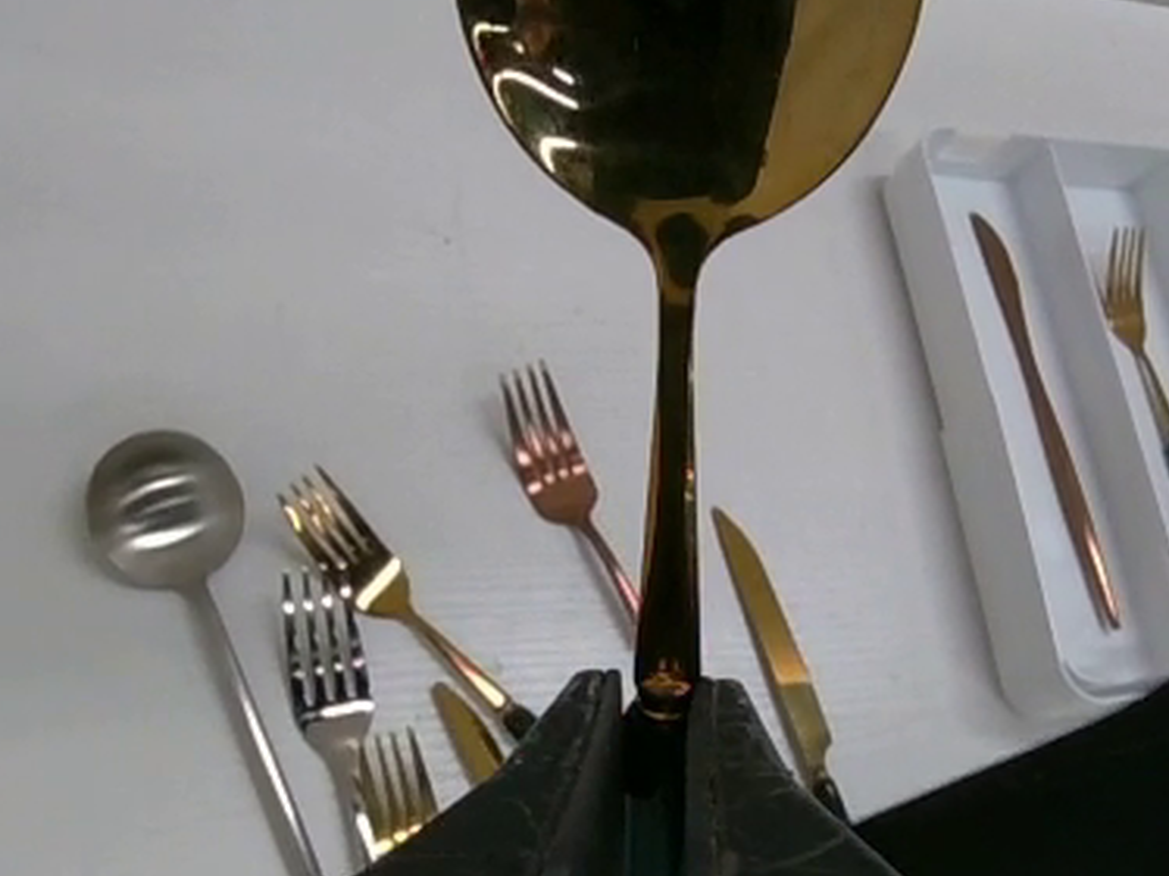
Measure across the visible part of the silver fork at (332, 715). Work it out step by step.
Physical size ≈ 2.5 cm
Edges: (297, 722), (374, 708)
Apparent size = √((374 − 297)² + (722 − 708)²) = 78 px
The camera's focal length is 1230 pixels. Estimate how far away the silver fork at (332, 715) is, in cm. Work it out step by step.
Depth = focal length × physical size ÷ apparent size = 1230 × 2.5 ÷ 78 = 39.4 cm
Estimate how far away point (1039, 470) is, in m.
0.560
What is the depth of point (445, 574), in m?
0.445
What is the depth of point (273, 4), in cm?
49.0
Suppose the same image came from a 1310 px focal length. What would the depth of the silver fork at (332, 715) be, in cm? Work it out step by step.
Depth = focal length × physical size ÷ apparent size = 1310 × 2.5 ÷ 78 = 42.0 cm
